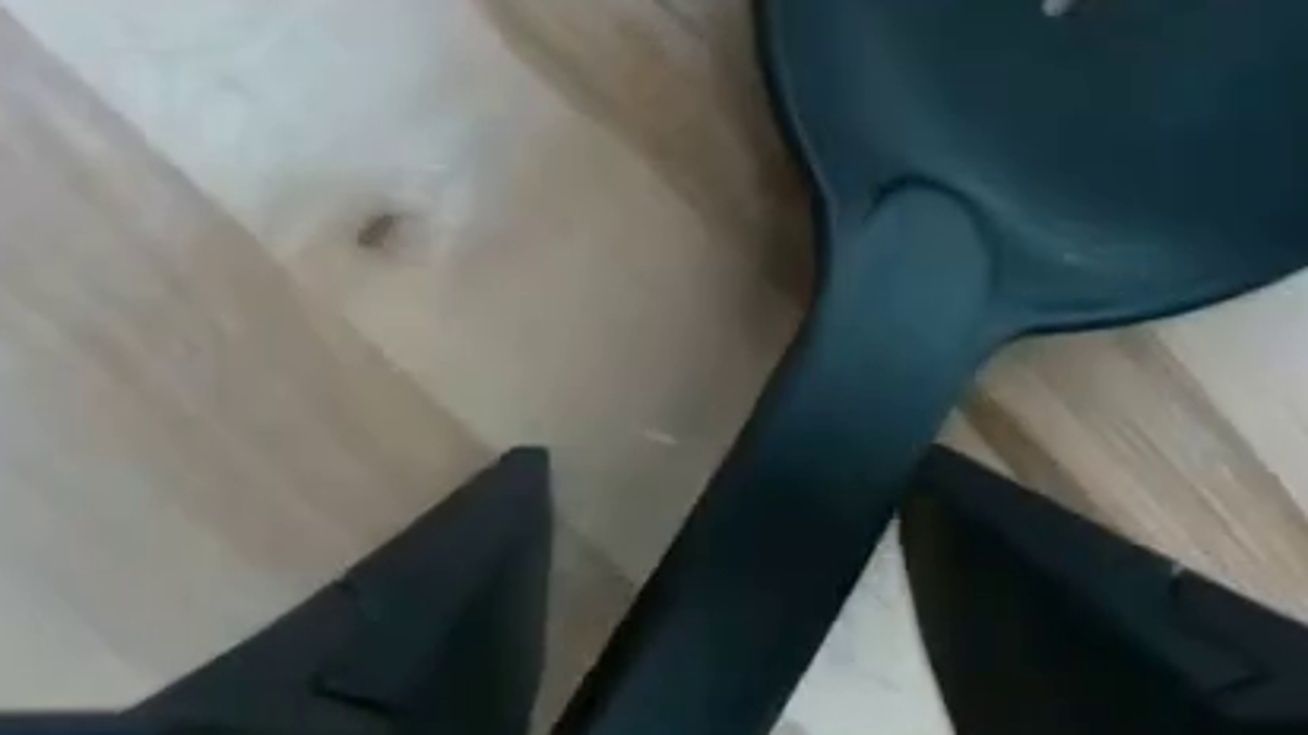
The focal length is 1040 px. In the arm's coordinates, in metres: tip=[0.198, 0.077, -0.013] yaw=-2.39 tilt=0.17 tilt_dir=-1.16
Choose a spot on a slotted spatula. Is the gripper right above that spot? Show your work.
Slotted spatula: at (749, 552)
Going straight down, the gripper lands at: (748, 497)
Gap right in the image ≈ -0.002 m
Gap up in the image ≈ -0.001 m
Image right, in the arm's axes = (cos(yaw), sin(yaw)) = (cos(-2.39), sin(-2.39)) = (-0.731, -0.683)
Image up, in the arm's axes = (-sin(yaw), cos(yaw)) = (0.683, -0.731)
Move = gap right × image right + gap up × image up = -0.002 × (-0.731, -0.683) + (-0.001) × (0.683, -0.731) = (0.001, 0.002) m
New position = tip + move = (0.198, 0.077) + (0.001, 0.002) = (0.199, 0.079) m
Length of the move = √(0.001² + 0.002²) = 0.002 m
Lined up (within 0.02 m)? 0.002 < 0.02, so yes
